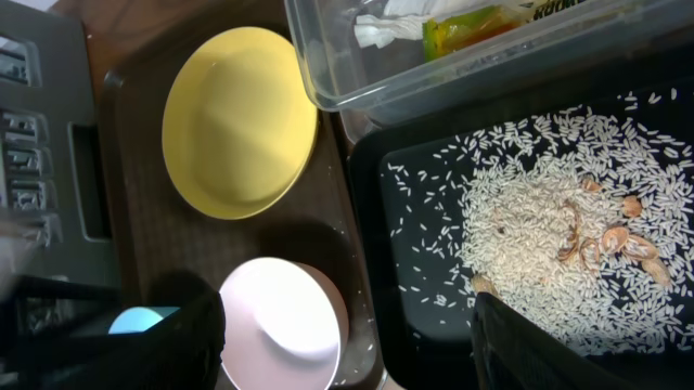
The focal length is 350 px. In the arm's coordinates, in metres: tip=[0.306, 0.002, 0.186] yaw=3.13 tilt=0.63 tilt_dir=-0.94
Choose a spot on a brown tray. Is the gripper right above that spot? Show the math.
Brown tray: pixel (169, 239)
Where the gripper would land: (445, 254)
Offset right in the picture ≈ -0.296 m
Offset up in the picture ≈ 0.002 m
Picture right, in the arm's axes = (cos(yaw), sin(yaw)) = (cos(3.13), sin(3.13)) = (-1.000, 0.012)
Picture up, in the arm's axes = (-sin(yaw), cos(yaw)) = (-0.012, -1.000)
Move = offset right × picture right + offset up × picture up = -0.296 × (-1.000, 0.012) + 0.002 × (-0.012, -1.000) = (0.296, -0.006) m
Target = tip + move = (0.306, 0.002) + (0.296, -0.006) = (0.602, -0.004) m
Distance to move = √(0.296² + (-0.006)²) = 0.296 m
Lined up (within 0.02 m)? 0.296 ≥ 0.02, so no
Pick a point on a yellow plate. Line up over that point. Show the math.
Yellow plate: pixel (240, 113)
Where the gripper would land: (445, 254)
Offset right in the picture ≈ -0.198 m
Offset up in the picture ≈ 0.133 m
Picture right, in the arm's axes = (cos(yaw), sin(yaw)) = (cos(3.13), sin(3.13)) = (-1.000, 0.012)
Picture up, in the arm's axes = (-sin(yaw), cos(yaw)) = (-0.012, -1.000)
Move = offset right × picture right + offset up × picture up = -0.198 × (-1.000, 0.012) + 0.133 × (-0.012, -1.000) = (0.196, -0.135) m
Target = tip + move = (0.306, 0.002) + (0.196, -0.135) = (0.502, -0.133) m
Distance to move = √(0.196² + (-0.135)²) = 0.238 m
Lined up already (within 0.02 m)? 0.238 ≥ 0.02, so no
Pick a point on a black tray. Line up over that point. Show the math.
Black tray: pixel (432, 364)
Where the gripper would land: (445, 254)
Offset right in the picture ≈ -0.011 m
Offset up in the picture ≈ -0.086 m
Picture right, in the arm's axes = (cos(yaw), sin(yaw)) = (cos(3.13), sin(3.13)) = (-1.000, 0.012)
Picture up, in the arm's axes = (-sin(yaw), cos(yaw)) = (-0.012, -1.000)
Move = offset right × picture right + offset up × picture up = -0.011 × (-1.000, 0.012) + (-0.086) × (-0.012, -1.000) = (0.012, 0.086) m
Target = tip + move = (0.306, 0.002) + (0.012, 0.086) = (0.318, 0.088) m
Distance to move = √(0.012² + 0.086²) = 0.087 m
Lined up already (within 0.02 m)? 0.087 ≥ 0.02, so no
